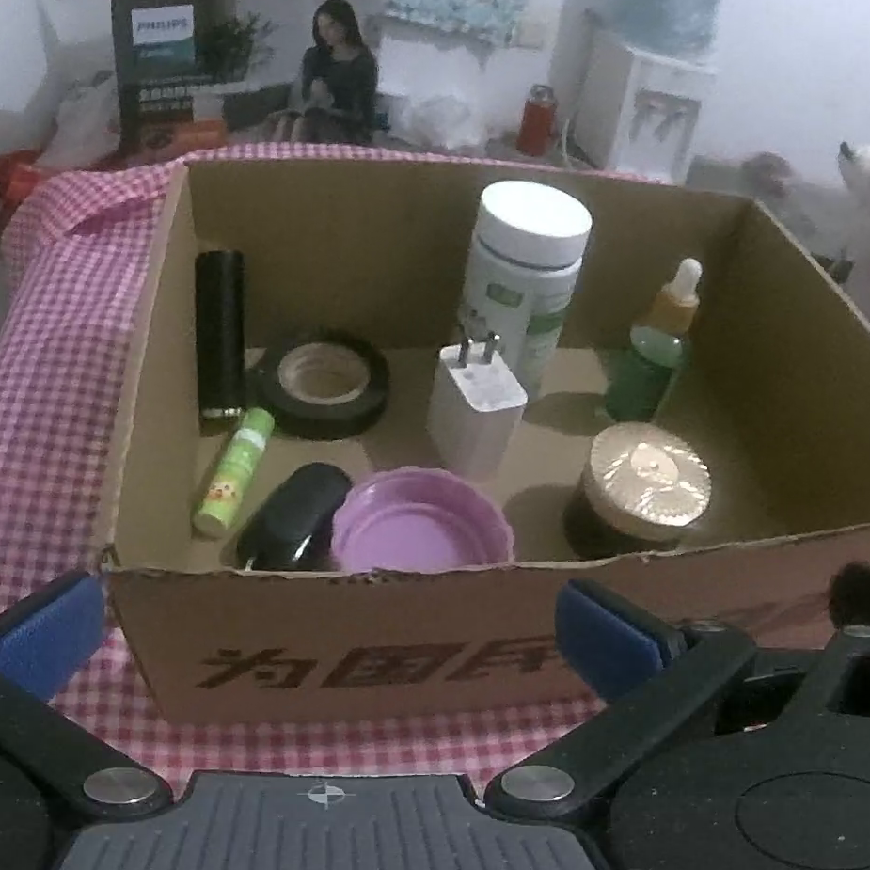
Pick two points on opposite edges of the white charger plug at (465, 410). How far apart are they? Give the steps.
Physical size: about 4.0 cm
Edges: (431, 395), (513, 431)
Size in pixels = sqrt((513 - 431)^2 + (431 - 395)^2) = 90 px
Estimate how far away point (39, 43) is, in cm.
136.2
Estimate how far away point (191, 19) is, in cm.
92.7
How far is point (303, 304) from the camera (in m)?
0.347
